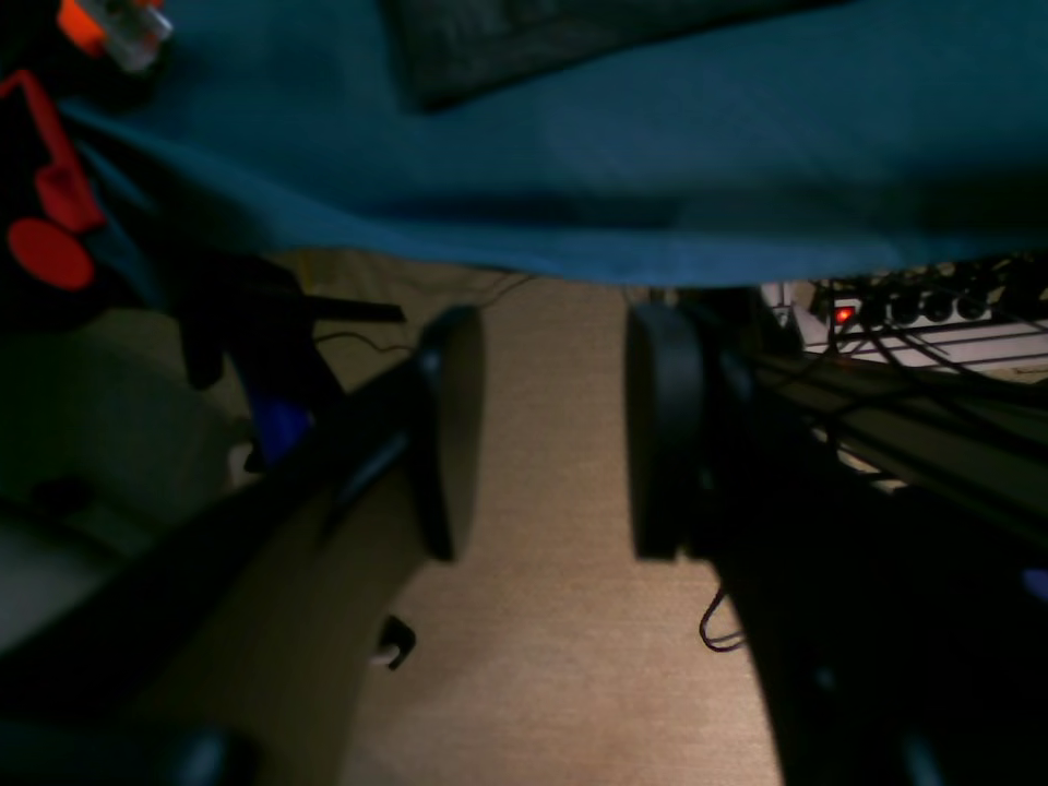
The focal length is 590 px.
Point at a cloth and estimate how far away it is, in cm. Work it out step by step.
Location: (866, 134)
Edge pixels: (662, 43), (662, 284)
Size in the image = 284 - 43 = 241 px
True size ~ 6.7 cm
Distance from the camera = focal length * true size / size in the image = 590 * 6.7 / 241 = 16.4 cm
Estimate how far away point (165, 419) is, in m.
1.052
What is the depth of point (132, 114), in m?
0.189
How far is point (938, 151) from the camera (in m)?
0.161
